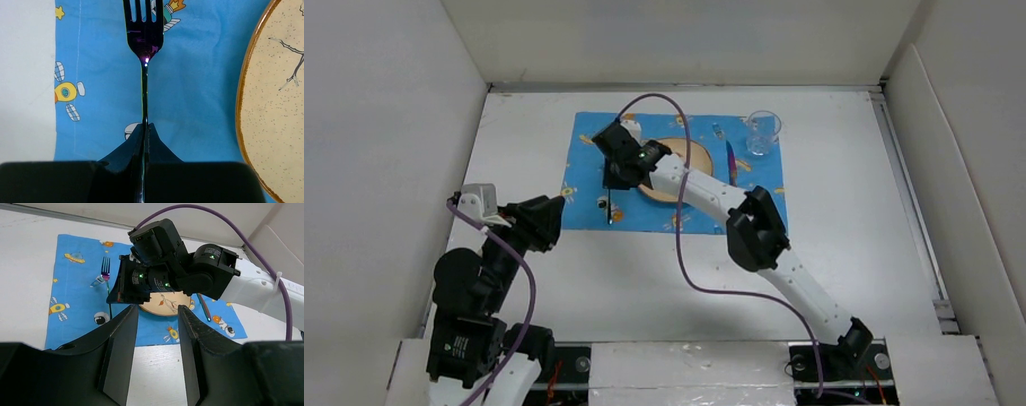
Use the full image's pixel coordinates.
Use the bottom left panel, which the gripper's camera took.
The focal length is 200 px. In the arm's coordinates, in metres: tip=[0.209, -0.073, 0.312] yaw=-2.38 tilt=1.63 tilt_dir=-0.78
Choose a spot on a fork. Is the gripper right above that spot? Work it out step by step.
Fork: pixel (106, 269)
Where the gripper would land: (96, 402)
Offset right in the image ≈ -0.045 m, after correcting for the viewing angle (in raw pixels, the point is right of the landing spot)
Offset up in the image ≈ 0.325 m
Image right, in the arm's axes = (cos(yaw), sin(yaw)) = (cos(-2.38), sin(-2.38)) = (-0.724, -0.690)
Image up, in the arm's axes = (-sin(yaw), cos(yaw)) = (0.690, -0.724)
Move = offset right × image right + offset up × image up = -0.045 × (-0.724, -0.690) + 0.325 × (0.690, -0.724) = (0.257, -0.204) m
Target = tip + move = (0.209, -0.073) + (0.257, -0.204) = (0.466, -0.277) m
Distance to move = √(0.257² + (-0.204)²) = 0.328 m
Lined up (within 0.02 m)? 0.328 ≥ 0.02, so no
